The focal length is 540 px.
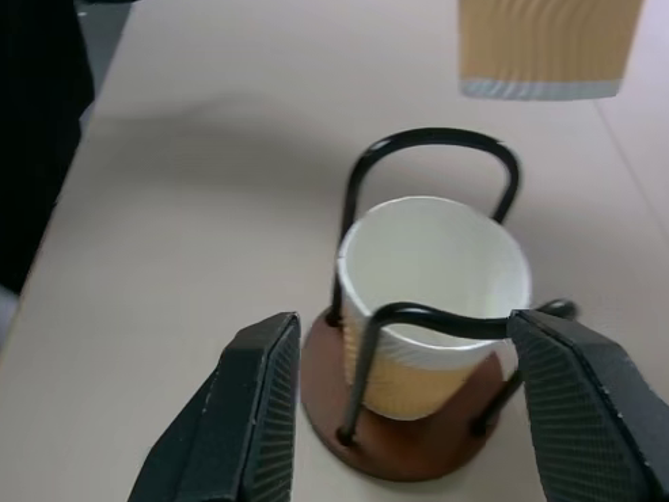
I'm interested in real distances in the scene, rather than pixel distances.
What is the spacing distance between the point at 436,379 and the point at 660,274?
21.9cm

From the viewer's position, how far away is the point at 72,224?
32.5 cm

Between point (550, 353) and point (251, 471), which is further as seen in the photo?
point (550, 353)

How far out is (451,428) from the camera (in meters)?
0.25

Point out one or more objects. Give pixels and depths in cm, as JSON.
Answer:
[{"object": "lifted cup", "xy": [546, 22], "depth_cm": 16.5}]

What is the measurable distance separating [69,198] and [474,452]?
0.28 metres

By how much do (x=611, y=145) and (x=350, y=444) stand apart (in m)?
0.32

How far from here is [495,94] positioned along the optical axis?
0.595 ft

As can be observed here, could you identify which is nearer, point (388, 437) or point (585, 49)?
point (585, 49)

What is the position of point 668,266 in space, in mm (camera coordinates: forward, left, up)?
(343, -219, -10)

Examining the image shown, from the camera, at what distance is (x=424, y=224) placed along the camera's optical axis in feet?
0.74

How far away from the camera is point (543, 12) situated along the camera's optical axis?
0.16m

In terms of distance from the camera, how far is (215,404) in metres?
0.07

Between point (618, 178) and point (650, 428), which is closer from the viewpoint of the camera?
point (650, 428)

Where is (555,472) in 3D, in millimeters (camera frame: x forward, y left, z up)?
(81, -35, -35)

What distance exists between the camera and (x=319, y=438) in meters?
0.25

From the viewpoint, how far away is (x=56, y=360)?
0.27m

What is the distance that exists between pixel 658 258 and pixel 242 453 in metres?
0.36
